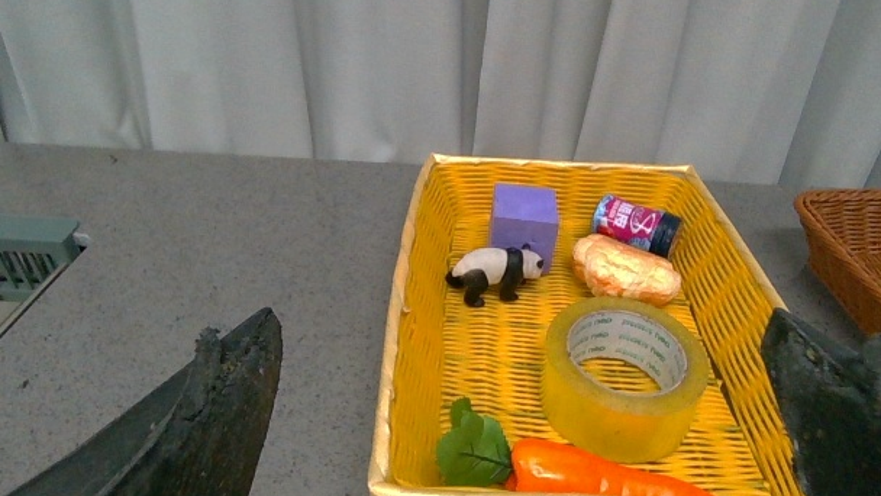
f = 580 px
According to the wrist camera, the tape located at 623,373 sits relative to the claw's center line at 26.6 centimeters down.
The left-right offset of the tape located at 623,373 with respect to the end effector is 11.8 centimeters right.
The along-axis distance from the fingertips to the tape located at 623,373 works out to 25.7 centimeters.
